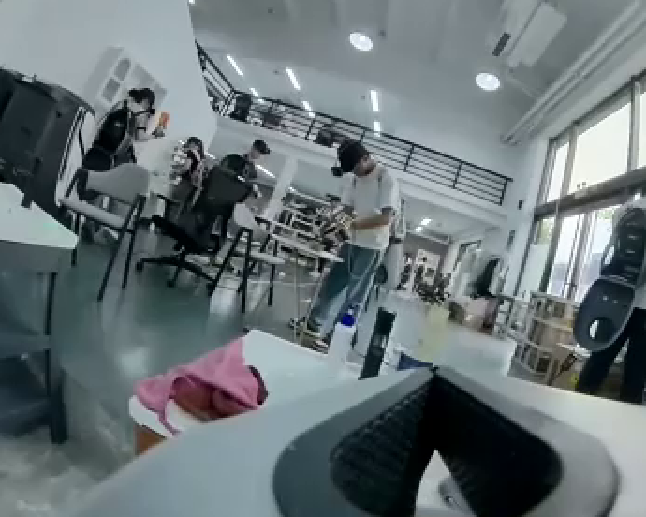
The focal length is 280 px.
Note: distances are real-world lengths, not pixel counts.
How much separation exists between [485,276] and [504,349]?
1934mm

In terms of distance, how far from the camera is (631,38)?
1.483 meters

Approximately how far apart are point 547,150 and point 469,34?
2971mm

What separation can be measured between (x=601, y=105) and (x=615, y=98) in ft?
1.130

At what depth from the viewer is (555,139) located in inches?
167.15

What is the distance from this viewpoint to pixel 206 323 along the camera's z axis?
1.880m

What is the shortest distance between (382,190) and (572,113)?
4.722 meters

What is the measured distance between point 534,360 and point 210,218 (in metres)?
3.297

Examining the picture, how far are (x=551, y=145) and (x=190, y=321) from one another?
262.03 inches

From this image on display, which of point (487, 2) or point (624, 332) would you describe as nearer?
point (624, 332)

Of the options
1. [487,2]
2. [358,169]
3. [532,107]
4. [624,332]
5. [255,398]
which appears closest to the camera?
[255,398]

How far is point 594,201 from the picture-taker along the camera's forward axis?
2.695 metres

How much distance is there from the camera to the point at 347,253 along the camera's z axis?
192.4cm

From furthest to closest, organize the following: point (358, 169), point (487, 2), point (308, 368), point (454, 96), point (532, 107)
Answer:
point (454, 96)
point (532, 107)
point (487, 2)
point (358, 169)
point (308, 368)

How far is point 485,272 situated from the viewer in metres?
4.806

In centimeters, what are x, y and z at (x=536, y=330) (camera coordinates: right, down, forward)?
(222.8, 86.6, 245.3)

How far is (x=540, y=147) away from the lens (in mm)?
4427

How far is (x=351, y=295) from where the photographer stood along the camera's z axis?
1936 mm

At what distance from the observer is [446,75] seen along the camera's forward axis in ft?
17.032

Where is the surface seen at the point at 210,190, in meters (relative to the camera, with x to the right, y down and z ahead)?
(-0.876, -0.501, 2.220)

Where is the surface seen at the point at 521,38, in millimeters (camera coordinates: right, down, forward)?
(2968, -3677, 3028)

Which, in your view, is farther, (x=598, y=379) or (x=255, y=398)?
(x=598, y=379)

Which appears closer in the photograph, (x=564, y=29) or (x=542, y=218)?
(x=564, y=29)
